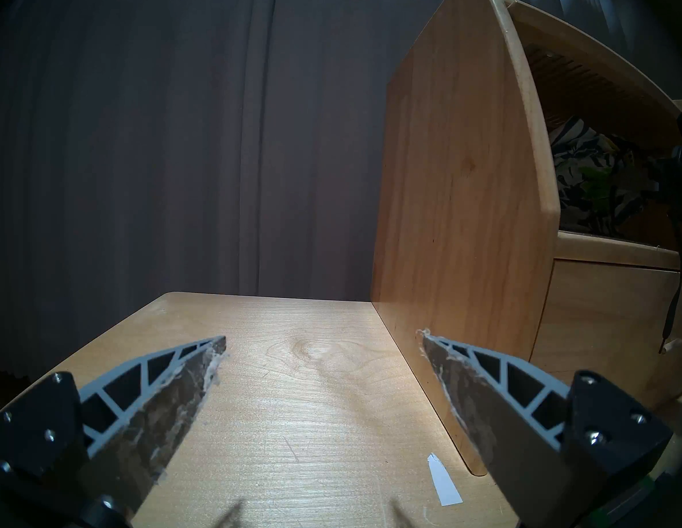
- What's the depth to the spot at (x=566, y=100)? Roughly is fine. Answer in a sentence.
- It's about 28 cm away.
- For this image, determine the depth of the worktop near (x=306, y=417). Roughly is fine. Tell me briefly.
- Somewhere near 23 cm.
- Given the spot at (x=350, y=482) and the spot at (x=254, y=504), return the one farther from the camera. Tell me briefly.
- Farther: the spot at (x=350, y=482)
